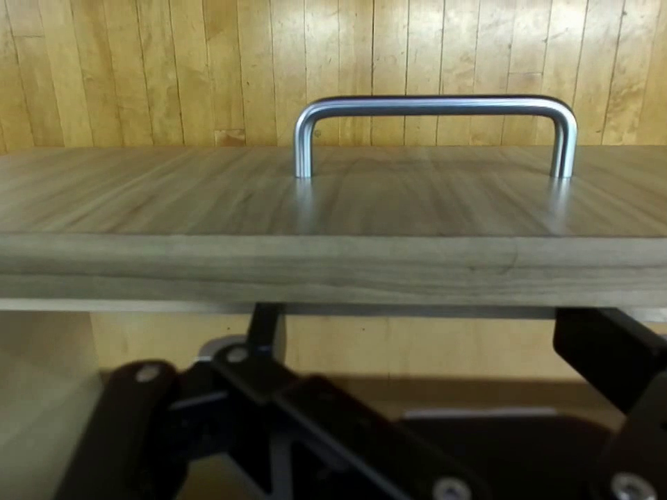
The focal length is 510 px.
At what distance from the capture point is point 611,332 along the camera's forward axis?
0.130m

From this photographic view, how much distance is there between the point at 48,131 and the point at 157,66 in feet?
0.815

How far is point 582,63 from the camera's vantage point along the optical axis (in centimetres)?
85.9

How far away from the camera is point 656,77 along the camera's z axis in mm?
860

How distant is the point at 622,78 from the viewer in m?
0.863

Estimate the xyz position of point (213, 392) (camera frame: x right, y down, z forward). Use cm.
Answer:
(-2.6, 3.0, 10.8)

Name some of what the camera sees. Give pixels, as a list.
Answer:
- silver handle (433, 105)

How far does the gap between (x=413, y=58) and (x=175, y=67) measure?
417 mm

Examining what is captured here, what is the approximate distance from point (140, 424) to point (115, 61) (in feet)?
3.110

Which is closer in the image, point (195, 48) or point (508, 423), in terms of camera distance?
point (508, 423)

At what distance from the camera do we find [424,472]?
7.2 cm

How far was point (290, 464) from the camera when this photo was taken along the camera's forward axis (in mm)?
93

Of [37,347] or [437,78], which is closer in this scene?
[37,347]

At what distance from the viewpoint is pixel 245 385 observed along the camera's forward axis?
0.332ft

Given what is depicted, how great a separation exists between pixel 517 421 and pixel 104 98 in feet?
3.225

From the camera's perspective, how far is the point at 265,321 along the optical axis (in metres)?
0.128

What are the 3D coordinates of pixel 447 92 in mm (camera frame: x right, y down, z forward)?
(198, -275, 885)

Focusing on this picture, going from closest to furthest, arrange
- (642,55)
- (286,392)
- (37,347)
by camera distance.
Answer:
(286,392), (37,347), (642,55)
